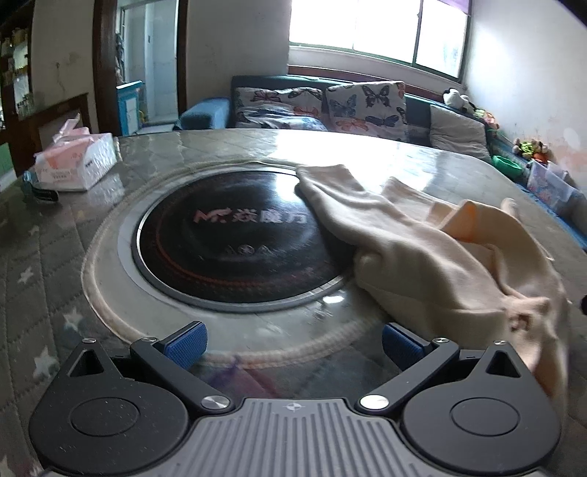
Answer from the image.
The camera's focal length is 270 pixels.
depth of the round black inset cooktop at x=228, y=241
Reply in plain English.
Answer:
The round black inset cooktop at x=228, y=241 lies at roughly 23.4 cm from the camera.
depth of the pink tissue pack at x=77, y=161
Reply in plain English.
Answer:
The pink tissue pack at x=77, y=161 lies at roughly 26.8 cm from the camera.
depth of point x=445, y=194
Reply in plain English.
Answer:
Point x=445, y=194 lies at roughly 35.9 cm from the camera.
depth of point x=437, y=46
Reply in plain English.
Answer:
Point x=437, y=46 lies at roughly 205.0 cm from the camera.
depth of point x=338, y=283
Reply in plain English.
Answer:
Point x=338, y=283 lies at roughly 20.7 cm from the camera.
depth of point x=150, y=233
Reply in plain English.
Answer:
Point x=150, y=233 lies at roughly 23.4 cm from the camera.
